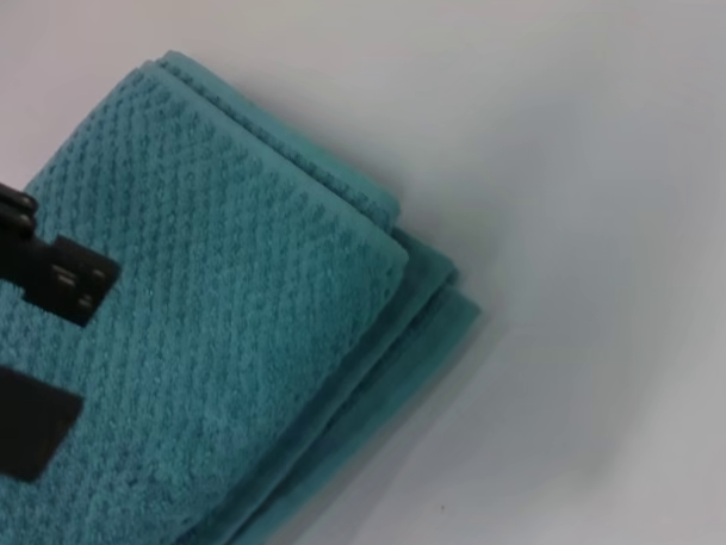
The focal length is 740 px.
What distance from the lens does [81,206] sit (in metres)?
0.289

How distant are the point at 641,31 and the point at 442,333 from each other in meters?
0.140

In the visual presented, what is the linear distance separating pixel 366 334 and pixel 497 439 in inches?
2.43

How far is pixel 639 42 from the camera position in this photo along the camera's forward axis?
0.952ft

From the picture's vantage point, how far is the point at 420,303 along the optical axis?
0.917 feet

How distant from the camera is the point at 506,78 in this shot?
292 millimetres

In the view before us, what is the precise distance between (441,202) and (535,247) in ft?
0.130

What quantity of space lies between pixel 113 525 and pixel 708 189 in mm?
254

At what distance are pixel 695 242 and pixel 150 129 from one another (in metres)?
0.212

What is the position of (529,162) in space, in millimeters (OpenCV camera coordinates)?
(64, -42, 287)

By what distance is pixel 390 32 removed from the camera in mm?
297

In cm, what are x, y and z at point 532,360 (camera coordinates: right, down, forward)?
(6.3, 3.3, 28.0)

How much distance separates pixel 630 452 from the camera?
0.275 metres

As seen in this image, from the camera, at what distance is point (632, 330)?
0.279m

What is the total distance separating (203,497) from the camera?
0.276m

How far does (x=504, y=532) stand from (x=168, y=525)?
12.3cm

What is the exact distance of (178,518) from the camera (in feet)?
0.905

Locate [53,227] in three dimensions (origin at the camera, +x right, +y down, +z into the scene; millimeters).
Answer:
(-121, -18, 289)
